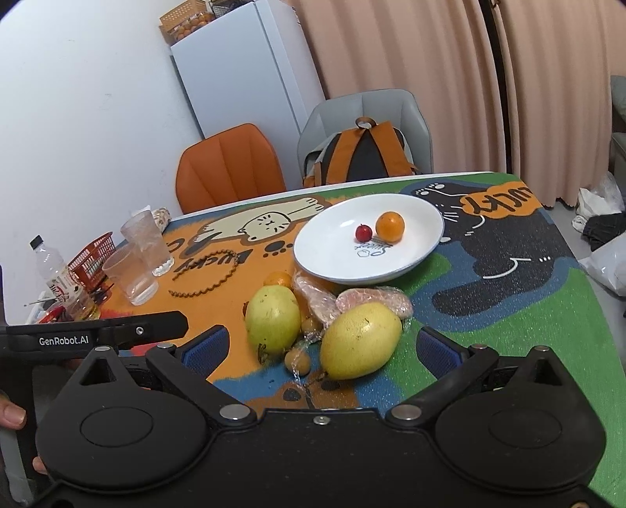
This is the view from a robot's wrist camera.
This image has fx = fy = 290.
> the orange seen at 390,224, width
Measure in m.
Approximately 0.040 m.
> depth from camera for the small red fruit seen at 364,233
Measure in m.
Approximately 0.419 m.
> Where along the depth axis is the white plate seen at 327,249, counting from the camera? Measure in m.
Approximately 0.425 m.
> Could you estimate how far the orange seen at 390,224 is from the camera? Measure in m.
Approximately 0.388 m.
> What's the distance to the red basket seen at 88,263 from the camera position? Measure in m.
Approximately 0.594 m.
